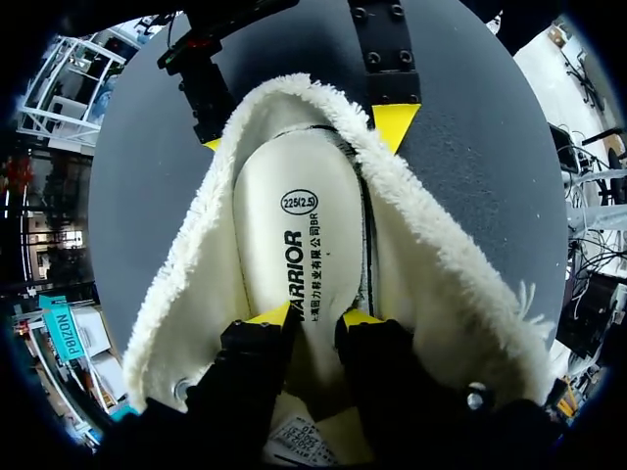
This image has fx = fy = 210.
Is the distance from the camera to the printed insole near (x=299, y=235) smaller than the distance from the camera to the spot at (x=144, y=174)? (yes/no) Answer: Yes.
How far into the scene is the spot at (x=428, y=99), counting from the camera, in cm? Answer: 9.8cm.
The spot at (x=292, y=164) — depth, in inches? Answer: 3.5in.
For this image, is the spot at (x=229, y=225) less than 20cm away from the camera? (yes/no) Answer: Yes.
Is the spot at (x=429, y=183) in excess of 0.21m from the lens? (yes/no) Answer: No.
